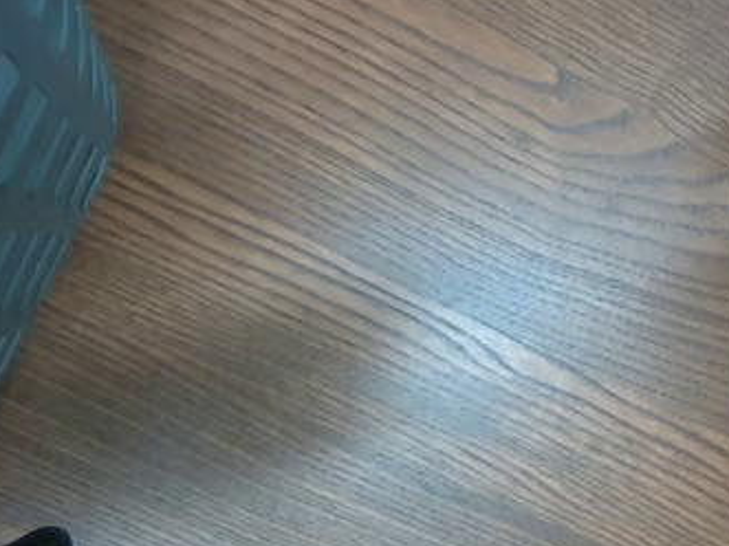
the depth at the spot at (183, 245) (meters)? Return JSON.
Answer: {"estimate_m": 0.316}
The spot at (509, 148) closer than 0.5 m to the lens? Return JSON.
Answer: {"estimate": true}
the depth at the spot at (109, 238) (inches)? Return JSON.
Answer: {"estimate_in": 12.4}
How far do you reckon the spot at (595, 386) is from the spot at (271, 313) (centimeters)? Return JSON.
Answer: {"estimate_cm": 15.4}
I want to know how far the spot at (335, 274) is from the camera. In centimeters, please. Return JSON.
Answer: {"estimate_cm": 32.0}
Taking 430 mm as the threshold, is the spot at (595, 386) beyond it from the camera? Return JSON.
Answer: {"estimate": false}
